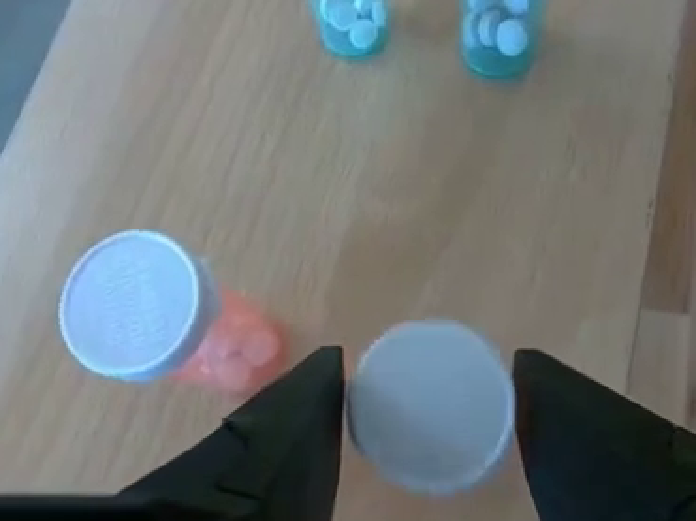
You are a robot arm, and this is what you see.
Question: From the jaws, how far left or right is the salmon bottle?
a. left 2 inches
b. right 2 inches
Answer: a. left 2 inches

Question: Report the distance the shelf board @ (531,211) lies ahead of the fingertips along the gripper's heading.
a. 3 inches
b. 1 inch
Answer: a. 3 inches

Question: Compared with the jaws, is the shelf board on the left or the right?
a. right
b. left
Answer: a. right

